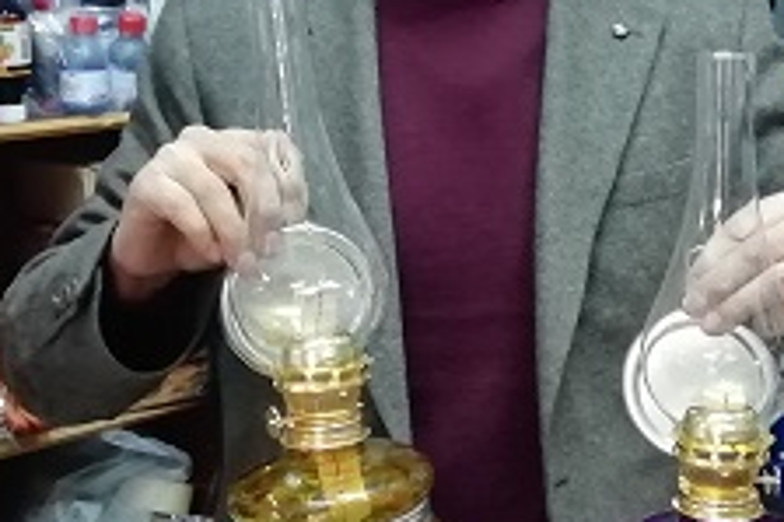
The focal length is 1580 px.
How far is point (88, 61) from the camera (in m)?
1.728
